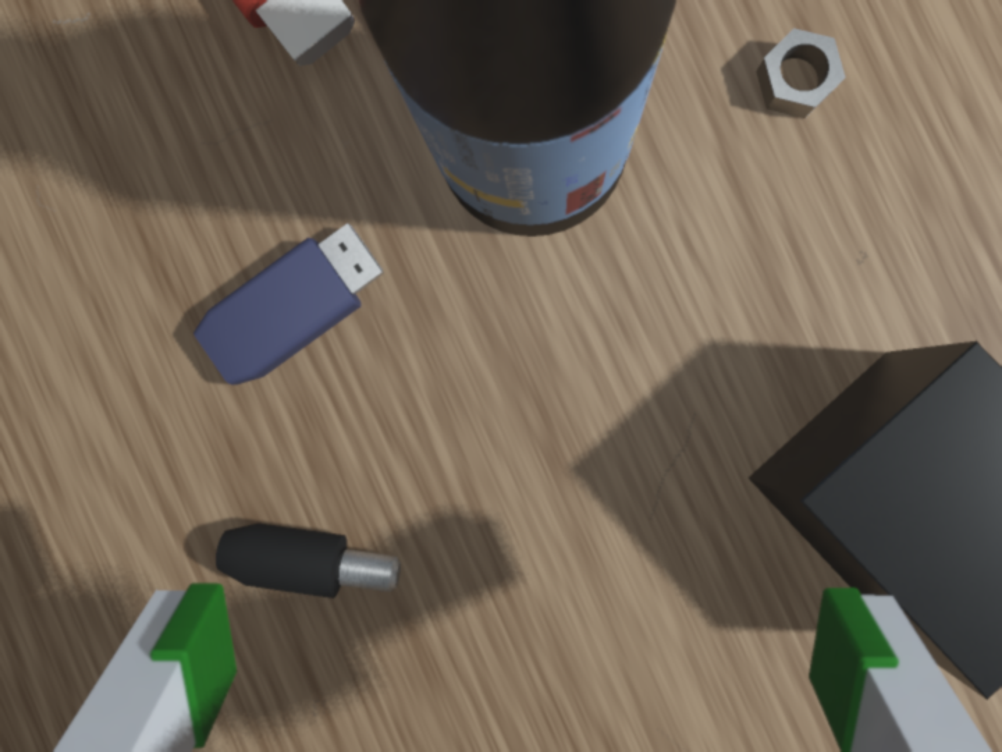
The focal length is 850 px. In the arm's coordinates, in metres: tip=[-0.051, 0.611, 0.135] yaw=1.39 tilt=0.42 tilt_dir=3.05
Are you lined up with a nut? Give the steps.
Nut: pixel (807, 52)
Where the gripper would land: (531, 554)
Gap right in the picture ≈ 0.063 m
Gap up in the picture ≈ 0.116 m
Picture right, in the arm's axes = (cos(yaw), sin(yaw)) = (cos(1.39), sin(1.39)) = (0.180, 0.984)
Picture up, in the arm's axes = (-sin(yaw), cos(yaw)) = (-0.984, 0.180)
Move = gap right · picture right + gap up · picture up = 0.063 · (0.180, 0.984) + 0.116 · (-0.984, 0.180) = (-0.103, 0.083) m
New position = tip + move = (-0.051, 0.611) + (-0.103, 0.083) = (-0.154, 0.694) m
Distance to move = √((-0.103)² + 0.083²) = 0.132 m
Lined up (within 0.02 m)? 0.132 ≥ 0.02, so no
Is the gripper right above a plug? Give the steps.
Plug: pixel (301, 561)
Where the gripper would land: (531, 554)
Gap right in the picture ≈ -0.051 m
Gap up in the picture ≈ 0.000 m
Picture right, in the arm's axes = (cos(yaw), sin(yaw)) = (cos(1.39), sin(1.39)) = (0.180, 0.984)
Picture up, in the arm's axes = (-sin(yaw), cos(yaw)) = (-0.984, 0.180)
Move = gap right · picture right + gap up · picture up = -0.051 · (0.180, 0.984) + 0.000 · (-0.984, 0.180) = (-0.009, -0.050) m
New position = tip + move = (-0.051, 0.611) + (-0.009, -0.050) = (-0.060, 0.561) m
Distance to move = √((-0.009)² + (-0.050)²) = 0.051 m
Lined up (within 0.02 m)? 0.051 ≥ 0.02, so no
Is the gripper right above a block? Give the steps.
Block: pixel (910, 497)
Where the gripper would land: (531, 554)
Gap right in the picture ≈ 0.070 m
Gap up in the picture ≈ 0.019 m
Picture right, in the arm's axes = (cos(yaw), sin(yaw)) = (cos(1.39), sin(1.39)) = (0.180, 0.984)
Picture up, in the arm's axes = (-sin(yaw), cos(yaw)) = (-0.984, 0.180)
Move = gap right · picture right + gap up · picture up = 0.070 · (0.180, 0.984) + 0.019 · (-0.984, 0.180) = (-0.006, 0.072) m
New position = tip + move = (-0.051, 0.611) + (-0.006, 0.072) = (-0.057, 0.683) m
Distance to move = √((-0.006)² + 0.072²) = 0.072 m
Lined up (within 0.02 m)? 0.072 ≥ 0.02, so no
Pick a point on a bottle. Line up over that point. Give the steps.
Bottle: pixel (525, 98)
Where the gripper would land: (531, 554)
Gap right in the picture ≈ 0.001 m
Gap up in the picture ≈ 0.076 m
Picture right, in the arm's axes = (cos(yaw), sin(yaw)) = (cos(1.39), sin(1.39)) = (0.180, 0.984)
Picture up, in the arm's axes = (-sin(yaw), cos(yaw)) = (-0.984, 0.180)
Move = gap right · picture right + gap up · picture up = 0.001 · (0.180, 0.984) + 0.076 · (-0.984, 0.180) = (-0.075, 0.015) m
New position = tip + move = (-0.051, 0.611) + (-0.075, 0.015) = (-0.126, 0.626) m
Distance to move = √((-0.075)² + 0.015²) = 0.076 m
Lined up to begin with (within 0.02 m)? 0.076 ≥ 0.02, so no
